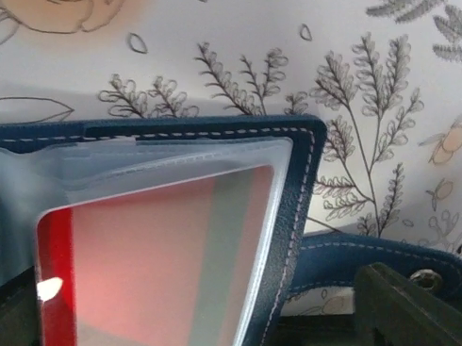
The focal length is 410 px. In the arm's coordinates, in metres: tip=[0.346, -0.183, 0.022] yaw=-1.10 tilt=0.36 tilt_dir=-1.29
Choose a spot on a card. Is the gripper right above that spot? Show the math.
Card: pixel (147, 259)
Where the gripper would land: (198, 256)
Error right in the image ≈ -0.012 m
Error up in the image ≈ 0.004 m
Image right, in the arm's axes = (cos(yaw), sin(yaw)) = (cos(-1.10), sin(-1.10)) = (0.454, -0.891)
Image up, in the arm's axes = (-sin(yaw), cos(yaw)) = (0.891, 0.454)
Move = error right × image right + error up × image up = -0.012 × (0.454, -0.891) + 0.004 × (0.891, 0.454) = (-0.002, 0.013) m
Goal = tip + move = (0.346, -0.183) + (-0.002, 0.013) = (0.344, -0.170) m
Distance to move = √((-0.002)² + 0.013²) = 0.013 m
Lined up (within 0.02 m)? 0.013 < 0.02, so yes
